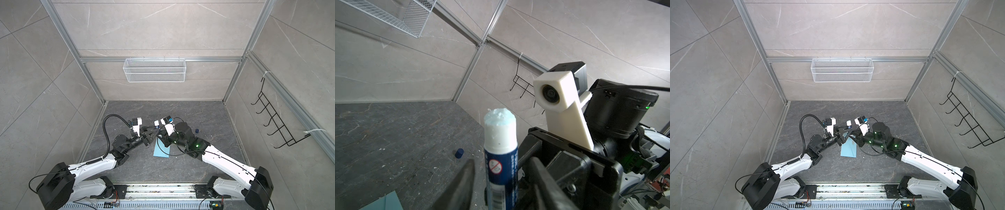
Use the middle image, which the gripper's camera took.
Q1. How far is the uncapped glue stick located at (501, 154) from the end of the gripper fingers in centimeters?
A1. 2.5 cm

